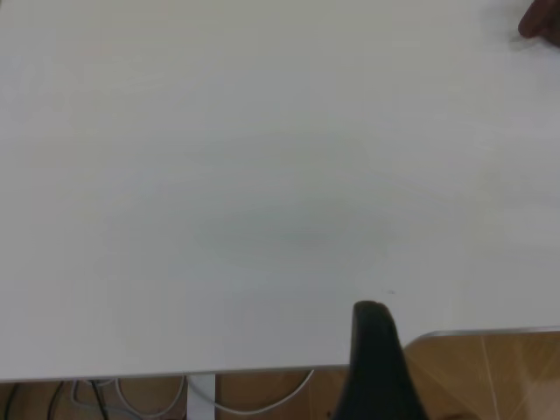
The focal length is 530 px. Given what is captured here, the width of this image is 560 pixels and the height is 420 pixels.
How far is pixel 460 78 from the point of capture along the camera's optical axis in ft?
1.85

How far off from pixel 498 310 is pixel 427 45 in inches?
11.51

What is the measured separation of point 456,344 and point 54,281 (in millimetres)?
976

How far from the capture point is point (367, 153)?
1.740 ft

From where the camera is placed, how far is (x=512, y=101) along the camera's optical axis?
0.55 m

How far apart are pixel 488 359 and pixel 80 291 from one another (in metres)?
1.00

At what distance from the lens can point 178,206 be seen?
51.0cm

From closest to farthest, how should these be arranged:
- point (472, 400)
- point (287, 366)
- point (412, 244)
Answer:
1. point (287, 366)
2. point (412, 244)
3. point (472, 400)

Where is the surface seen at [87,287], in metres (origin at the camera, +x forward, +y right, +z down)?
(0.480, -0.176, 0.063)

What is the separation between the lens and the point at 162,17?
60.8 centimetres

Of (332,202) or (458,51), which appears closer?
(332,202)

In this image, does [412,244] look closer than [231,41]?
Yes

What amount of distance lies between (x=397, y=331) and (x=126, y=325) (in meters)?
0.23

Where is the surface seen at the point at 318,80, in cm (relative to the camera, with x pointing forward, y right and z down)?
(56.8, 3.5, -14.4)

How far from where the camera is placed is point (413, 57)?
1.896ft

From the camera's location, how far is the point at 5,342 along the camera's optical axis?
1.516ft

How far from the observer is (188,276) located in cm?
48.1

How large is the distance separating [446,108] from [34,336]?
0.44 metres

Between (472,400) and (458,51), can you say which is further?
(472,400)

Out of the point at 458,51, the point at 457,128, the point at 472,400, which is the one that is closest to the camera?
the point at 457,128

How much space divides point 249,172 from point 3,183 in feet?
0.78

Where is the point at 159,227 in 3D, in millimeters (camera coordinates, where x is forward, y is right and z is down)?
(502, -118, 10)

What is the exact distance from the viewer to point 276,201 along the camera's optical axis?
0.51m
